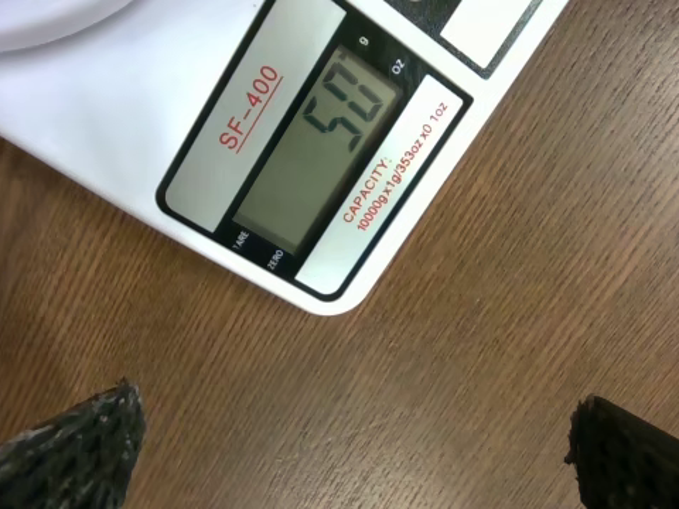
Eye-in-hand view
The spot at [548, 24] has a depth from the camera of 12 cm.
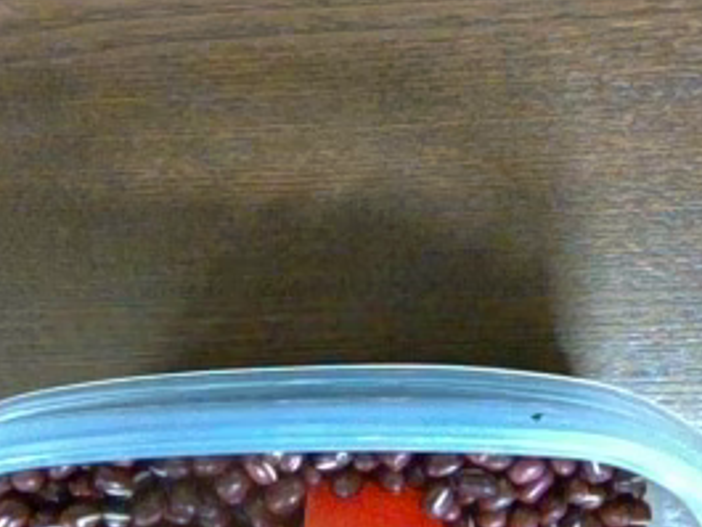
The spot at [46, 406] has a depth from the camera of 15 cm.
